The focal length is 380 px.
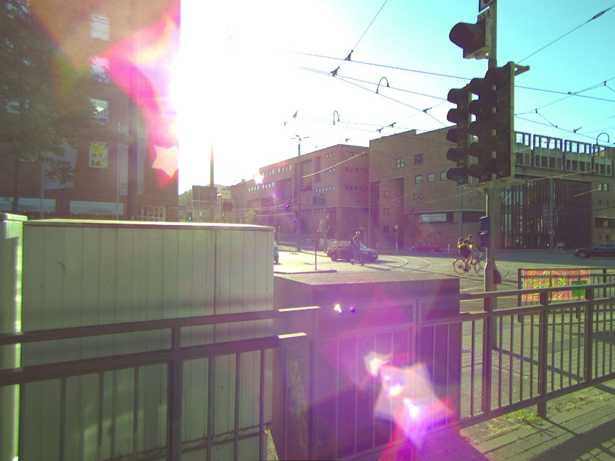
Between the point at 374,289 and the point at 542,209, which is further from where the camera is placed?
the point at 542,209

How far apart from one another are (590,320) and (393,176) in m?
68.8

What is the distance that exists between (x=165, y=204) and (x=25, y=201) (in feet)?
26.8

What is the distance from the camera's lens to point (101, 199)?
2510 centimetres

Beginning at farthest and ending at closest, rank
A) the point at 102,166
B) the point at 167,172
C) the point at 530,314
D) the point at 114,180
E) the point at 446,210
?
the point at 446,210
the point at 167,172
the point at 102,166
the point at 114,180
the point at 530,314

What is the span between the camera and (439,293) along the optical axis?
10616mm

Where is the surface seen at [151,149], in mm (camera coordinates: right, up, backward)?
(-11058, 5530, -26707)

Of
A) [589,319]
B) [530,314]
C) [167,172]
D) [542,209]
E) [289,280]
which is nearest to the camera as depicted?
[589,319]

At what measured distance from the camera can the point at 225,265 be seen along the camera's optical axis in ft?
70.9

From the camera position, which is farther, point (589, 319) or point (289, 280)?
point (289, 280)

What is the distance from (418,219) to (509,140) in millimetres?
60340

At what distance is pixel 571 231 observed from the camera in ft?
224

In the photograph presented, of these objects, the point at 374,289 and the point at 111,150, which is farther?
the point at 111,150

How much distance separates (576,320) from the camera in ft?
23.2

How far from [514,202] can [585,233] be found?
72.0 ft

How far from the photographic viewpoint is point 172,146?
27431mm

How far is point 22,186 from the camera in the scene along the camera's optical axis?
22970 mm

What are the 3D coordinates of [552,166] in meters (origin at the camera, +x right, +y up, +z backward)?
(45.69, 11.37, -71.11)

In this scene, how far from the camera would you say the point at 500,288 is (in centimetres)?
1189

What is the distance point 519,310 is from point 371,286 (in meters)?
5.17

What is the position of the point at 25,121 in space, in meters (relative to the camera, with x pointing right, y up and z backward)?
(-10.08, 3.73, -13.41)

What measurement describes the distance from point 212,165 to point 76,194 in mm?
10982

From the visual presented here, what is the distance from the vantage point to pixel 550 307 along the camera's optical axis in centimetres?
852
